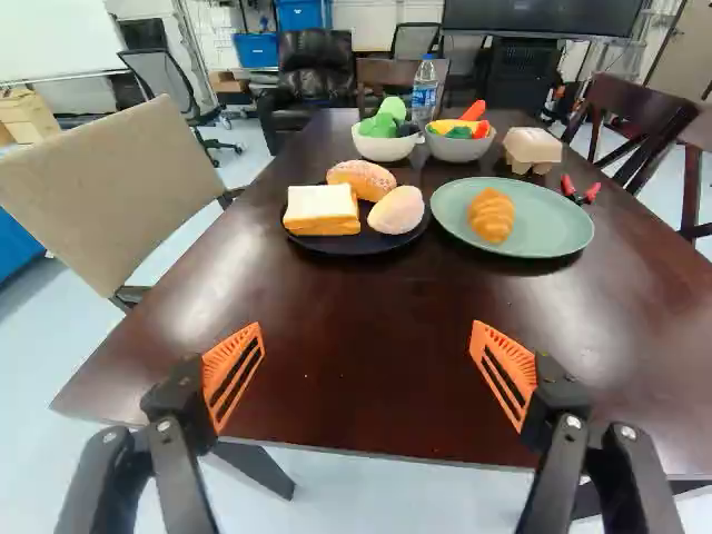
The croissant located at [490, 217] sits 16 inches from the camera.
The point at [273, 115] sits 91 inches from the camera.
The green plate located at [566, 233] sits 16 inches from the camera.
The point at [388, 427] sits 9 inches from the camera.
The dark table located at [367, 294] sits 13 inches from the camera.
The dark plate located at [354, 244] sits 16 inches from the camera.
